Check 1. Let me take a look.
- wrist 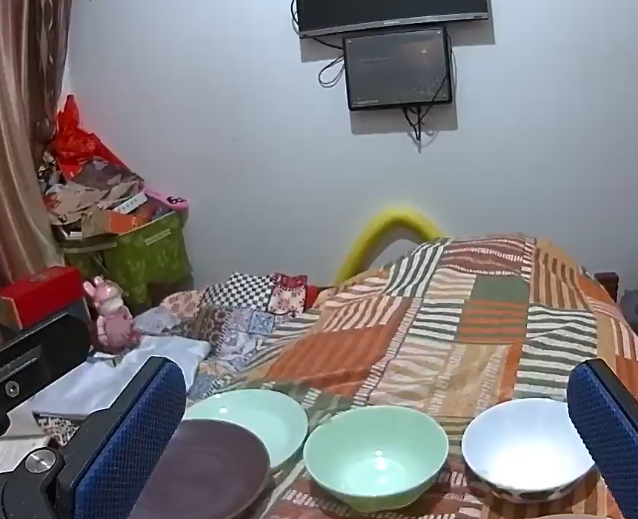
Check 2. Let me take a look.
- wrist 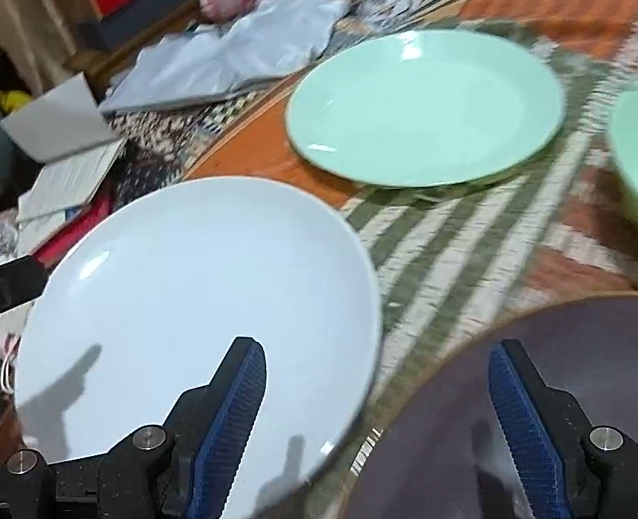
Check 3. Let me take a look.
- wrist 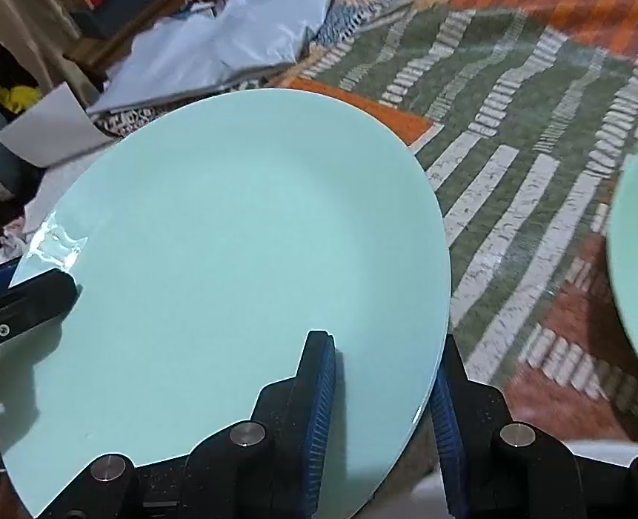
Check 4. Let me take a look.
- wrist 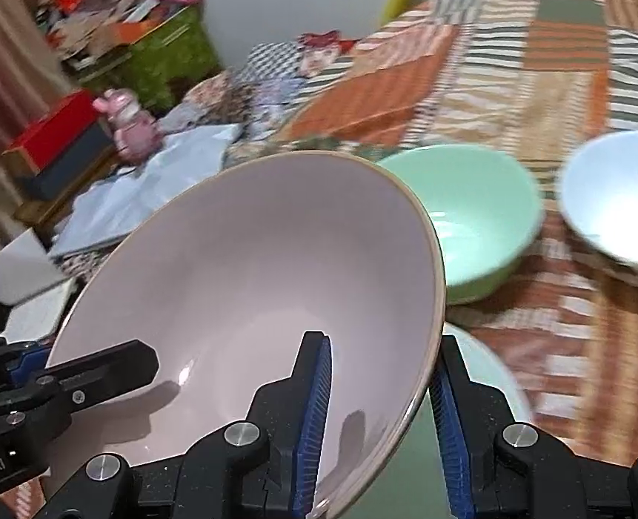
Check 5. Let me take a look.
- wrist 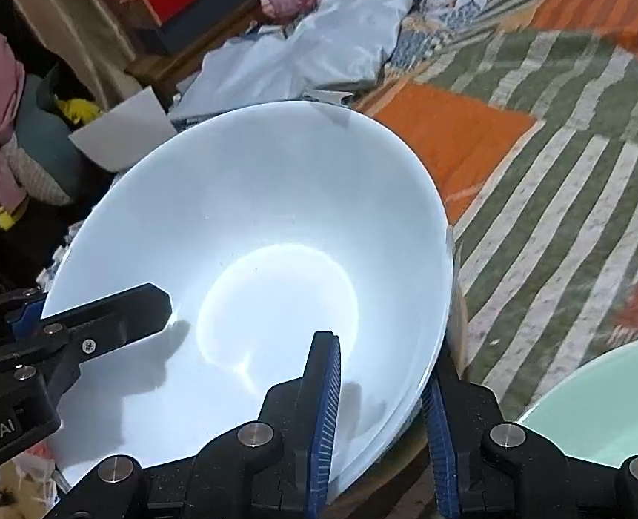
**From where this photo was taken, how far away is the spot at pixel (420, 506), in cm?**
Somewhere near 17 cm.

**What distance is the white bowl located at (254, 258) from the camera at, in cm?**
It's roughly 18 cm from the lens.

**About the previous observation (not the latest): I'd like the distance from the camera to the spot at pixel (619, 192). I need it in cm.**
29 cm.

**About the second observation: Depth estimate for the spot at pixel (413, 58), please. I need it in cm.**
Depth: 33 cm.

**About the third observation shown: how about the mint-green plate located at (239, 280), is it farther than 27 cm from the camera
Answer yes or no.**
no

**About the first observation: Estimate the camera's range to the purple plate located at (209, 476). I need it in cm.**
45 cm, roughly.

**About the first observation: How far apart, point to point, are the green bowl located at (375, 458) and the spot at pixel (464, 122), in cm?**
roughly 145 cm

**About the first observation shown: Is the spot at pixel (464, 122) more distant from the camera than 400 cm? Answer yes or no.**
no

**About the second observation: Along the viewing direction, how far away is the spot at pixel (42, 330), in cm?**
It's roughly 22 cm from the lens.

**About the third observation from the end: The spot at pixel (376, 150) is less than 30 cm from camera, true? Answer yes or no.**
yes

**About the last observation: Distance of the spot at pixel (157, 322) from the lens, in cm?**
I'd say 16 cm.

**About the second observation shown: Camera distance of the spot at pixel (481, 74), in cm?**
It's roughly 30 cm from the lens.

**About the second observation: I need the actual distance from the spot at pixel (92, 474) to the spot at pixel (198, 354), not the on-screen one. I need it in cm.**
Best guess: 14 cm.

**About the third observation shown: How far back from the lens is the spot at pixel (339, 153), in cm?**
Maybe 16 cm.

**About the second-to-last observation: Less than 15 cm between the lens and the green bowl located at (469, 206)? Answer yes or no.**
no

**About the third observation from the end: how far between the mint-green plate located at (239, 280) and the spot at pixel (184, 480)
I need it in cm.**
My estimate is 9 cm.

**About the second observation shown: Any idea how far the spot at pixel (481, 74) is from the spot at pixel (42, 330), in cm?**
Around 33 cm.

